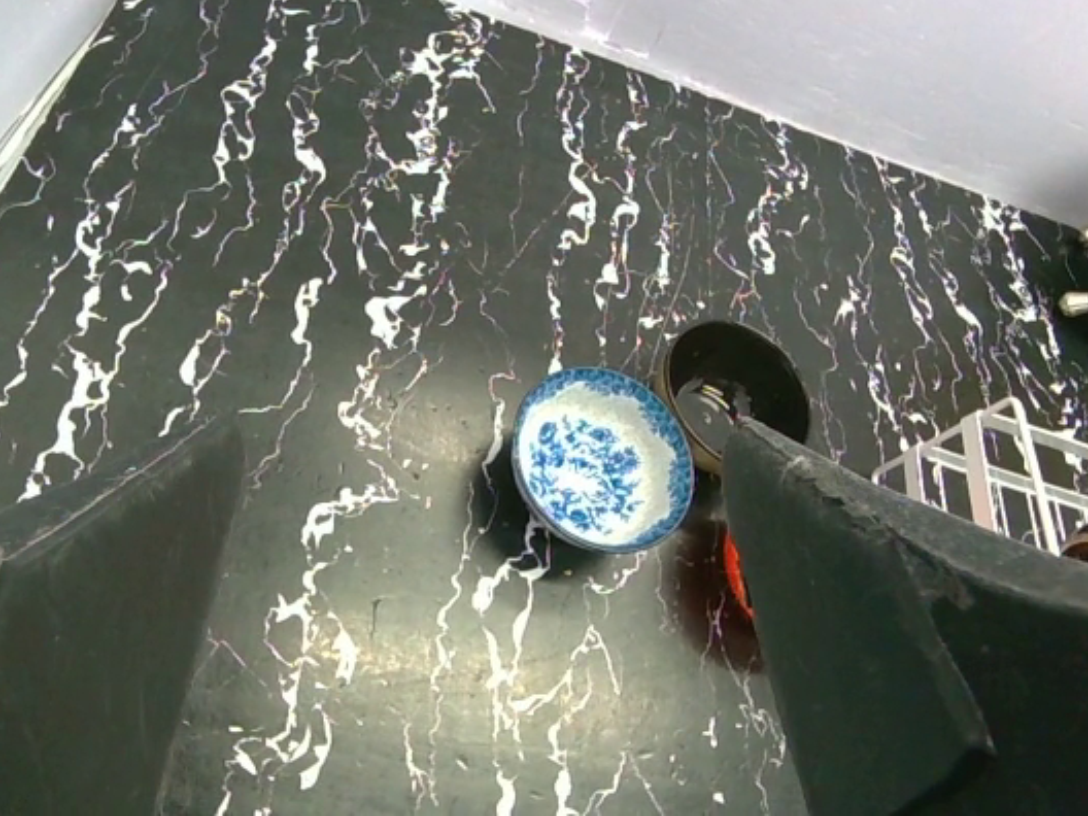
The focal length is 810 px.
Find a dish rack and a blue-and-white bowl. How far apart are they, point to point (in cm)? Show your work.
Dish rack: at (979, 470), depth ≈ 50.6 cm
Blue-and-white bowl: at (602, 466), depth ≈ 53.2 cm
Difference in the image plane ≈ 23.6 cm
Depth difference = 53.2 - 50.6 = 2.6 cm
Total distance = √(difference in the image plane² + depth difference²) = √(23.6² + 2.6²) = 23.7 cm
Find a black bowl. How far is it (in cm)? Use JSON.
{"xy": [722, 374], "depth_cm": 58.0}
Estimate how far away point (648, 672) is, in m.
0.49
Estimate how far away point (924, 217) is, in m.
0.80
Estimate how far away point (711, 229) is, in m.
0.69
